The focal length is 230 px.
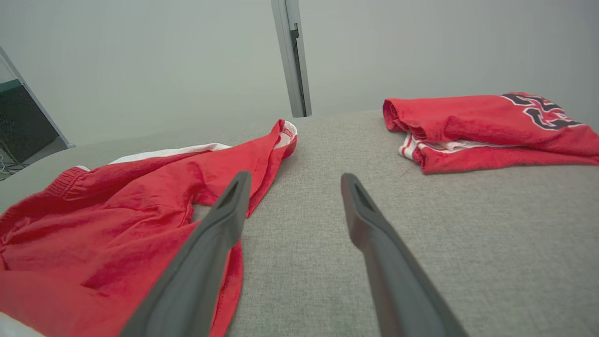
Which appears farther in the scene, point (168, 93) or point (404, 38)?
point (168, 93)

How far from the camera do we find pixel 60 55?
2.332ft

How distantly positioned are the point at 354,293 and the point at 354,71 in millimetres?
609

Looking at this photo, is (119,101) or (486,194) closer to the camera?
(486,194)

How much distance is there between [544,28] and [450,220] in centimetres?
68.4

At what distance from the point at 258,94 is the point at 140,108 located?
0.437 metres

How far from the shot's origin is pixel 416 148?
0.256 m

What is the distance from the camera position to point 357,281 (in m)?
0.161

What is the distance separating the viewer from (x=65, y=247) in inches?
8.11

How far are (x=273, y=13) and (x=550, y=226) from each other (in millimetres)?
658

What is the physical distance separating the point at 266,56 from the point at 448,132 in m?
0.546

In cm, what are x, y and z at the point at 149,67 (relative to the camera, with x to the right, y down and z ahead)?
(-46.3, -30.8, 70.2)

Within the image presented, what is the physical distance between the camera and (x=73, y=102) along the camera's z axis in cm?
81.1

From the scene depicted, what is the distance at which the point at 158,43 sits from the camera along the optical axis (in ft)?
2.159

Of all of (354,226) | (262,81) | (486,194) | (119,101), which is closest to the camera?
(354,226)

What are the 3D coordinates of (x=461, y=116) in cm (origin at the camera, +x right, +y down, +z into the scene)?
(18.0, -5.4, 24.6)

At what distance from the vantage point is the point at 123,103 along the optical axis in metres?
0.789

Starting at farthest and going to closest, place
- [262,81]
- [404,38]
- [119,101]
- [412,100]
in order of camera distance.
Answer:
[119,101]
[262,81]
[404,38]
[412,100]

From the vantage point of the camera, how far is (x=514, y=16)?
51.0cm

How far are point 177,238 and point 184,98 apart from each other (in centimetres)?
68.7

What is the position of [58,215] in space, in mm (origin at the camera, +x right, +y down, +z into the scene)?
(-268, 56, 244)

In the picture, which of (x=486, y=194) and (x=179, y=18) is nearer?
(x=486, y=194)

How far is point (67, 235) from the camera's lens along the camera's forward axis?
21.7 centimetres
